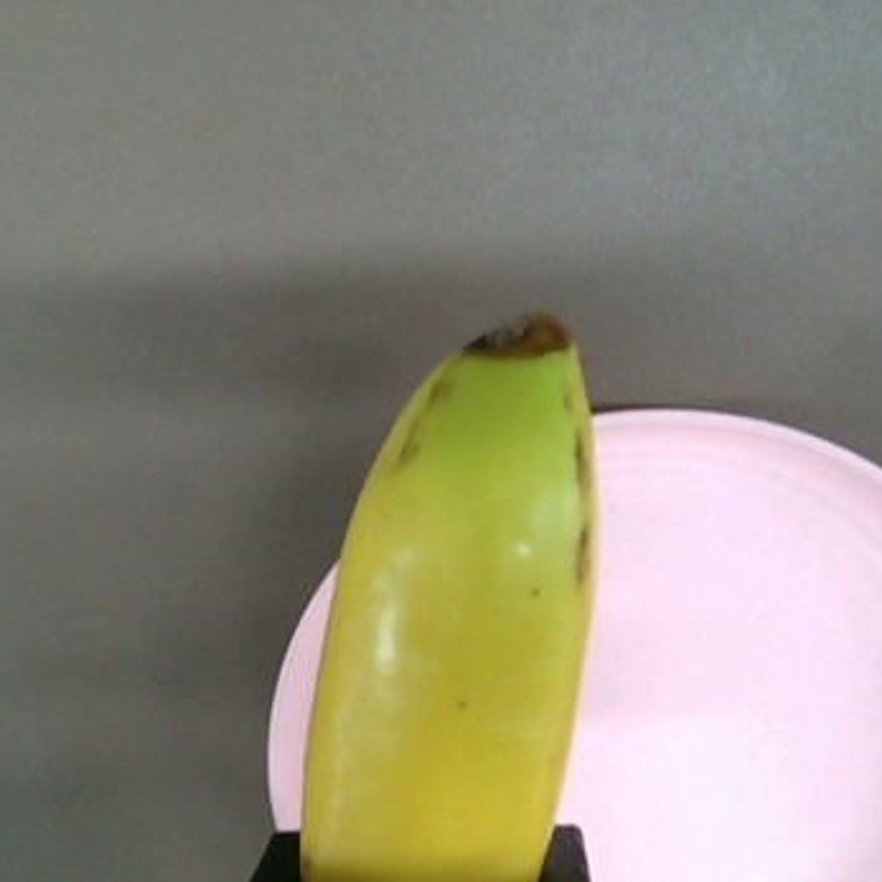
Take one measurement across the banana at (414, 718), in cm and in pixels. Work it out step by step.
Physical size ≈ 3.5 cm
Edges: (315, 706), (569, 739)
Size in the image = √((569 − 315)² + (739 − 706)²) = 256 px
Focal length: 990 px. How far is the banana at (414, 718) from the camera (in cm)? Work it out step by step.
Distance from the camera = focal length × physical size ÷ size in the image = 990 × 3.5 ÷ 256 = 13.5 cm
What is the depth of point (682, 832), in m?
0.27
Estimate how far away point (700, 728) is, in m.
0.27
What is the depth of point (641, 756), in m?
0.27
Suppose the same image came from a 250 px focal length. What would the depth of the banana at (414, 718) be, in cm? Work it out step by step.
Distance from the camera = focal length × physical size ÷ size in the image = 250 × 3.5 ÷ 256 = 3.4 cm
